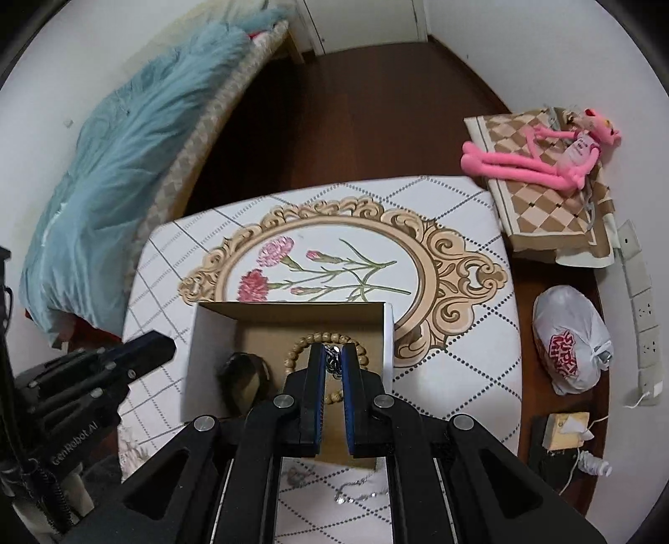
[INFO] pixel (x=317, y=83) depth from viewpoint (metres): 1.266
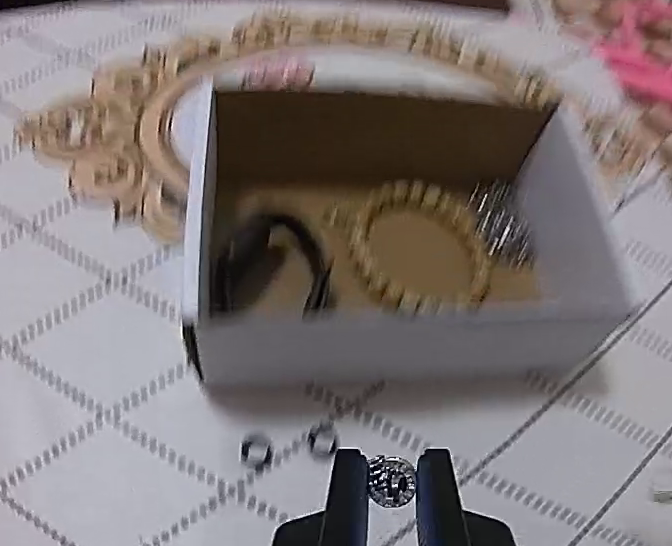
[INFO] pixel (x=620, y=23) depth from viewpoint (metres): 0.857
